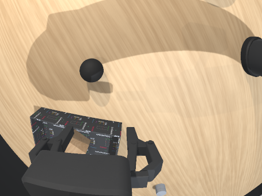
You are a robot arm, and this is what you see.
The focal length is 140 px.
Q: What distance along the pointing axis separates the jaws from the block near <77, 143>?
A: 8.6 cm
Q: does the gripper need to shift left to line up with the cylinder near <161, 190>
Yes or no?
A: No
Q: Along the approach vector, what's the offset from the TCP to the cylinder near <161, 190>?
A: 9.6 cm
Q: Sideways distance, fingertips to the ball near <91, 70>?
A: 2.0 cm left
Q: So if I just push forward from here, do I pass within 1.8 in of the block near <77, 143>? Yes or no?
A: No
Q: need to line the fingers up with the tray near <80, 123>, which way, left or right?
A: Left
